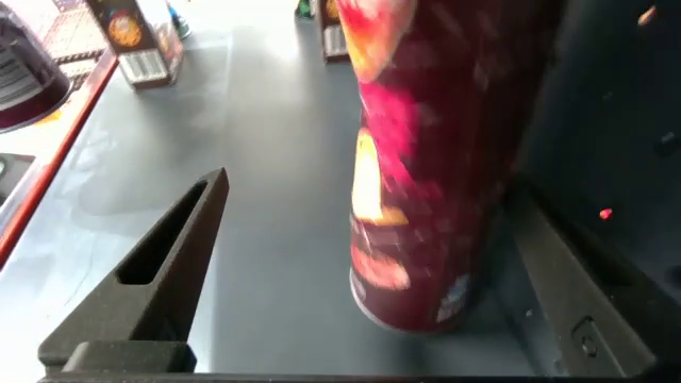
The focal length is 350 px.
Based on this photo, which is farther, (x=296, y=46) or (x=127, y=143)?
(x=296, y=46)

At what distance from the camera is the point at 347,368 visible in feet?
0.595

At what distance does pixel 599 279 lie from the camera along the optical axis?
8.2cm

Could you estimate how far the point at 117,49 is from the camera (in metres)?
0.351

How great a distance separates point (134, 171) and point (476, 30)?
0.293m

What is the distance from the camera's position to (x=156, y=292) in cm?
7.4

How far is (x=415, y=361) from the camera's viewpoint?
18.0 centimetres

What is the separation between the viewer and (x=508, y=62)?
3.21 inches

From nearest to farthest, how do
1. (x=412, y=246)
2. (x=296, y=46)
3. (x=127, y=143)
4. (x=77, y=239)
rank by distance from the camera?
(x=412, y=246) → (x=77, y=239) → (x=127, y=143) → (x=296, y=46)

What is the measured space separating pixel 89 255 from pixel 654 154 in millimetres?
295

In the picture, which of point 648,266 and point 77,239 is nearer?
point 648,266

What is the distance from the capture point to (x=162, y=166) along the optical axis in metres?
0.294

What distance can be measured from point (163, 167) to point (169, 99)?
11.3 cm

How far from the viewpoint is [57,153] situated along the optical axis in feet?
1.015

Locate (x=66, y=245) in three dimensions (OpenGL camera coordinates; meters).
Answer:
(-0.186, -0.037, -0.237)

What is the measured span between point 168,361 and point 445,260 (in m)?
0.098

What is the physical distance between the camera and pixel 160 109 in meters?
0.357

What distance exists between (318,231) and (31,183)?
238mm

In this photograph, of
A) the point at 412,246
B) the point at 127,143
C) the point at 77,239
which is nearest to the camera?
the point at 412,246

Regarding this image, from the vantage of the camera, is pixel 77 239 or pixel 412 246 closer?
pixel 412 246

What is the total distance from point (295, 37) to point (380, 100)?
1.315 ft

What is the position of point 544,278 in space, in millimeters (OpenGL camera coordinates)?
(56, -24, -95)

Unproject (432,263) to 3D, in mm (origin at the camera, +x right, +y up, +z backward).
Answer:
(35, -27, -131)
